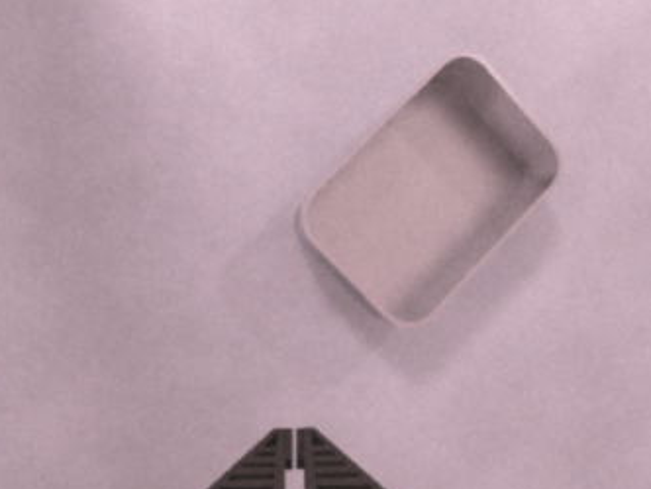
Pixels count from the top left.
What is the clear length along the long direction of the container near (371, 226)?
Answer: about 111 millimeters
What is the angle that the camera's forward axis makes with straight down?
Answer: about 11°
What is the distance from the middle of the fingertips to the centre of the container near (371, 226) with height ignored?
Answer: about 116 millimeters
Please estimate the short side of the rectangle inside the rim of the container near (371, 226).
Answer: about 75 millimeters
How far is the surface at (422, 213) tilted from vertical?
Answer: about 90°
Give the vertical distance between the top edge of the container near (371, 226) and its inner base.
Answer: about 25 millimeters
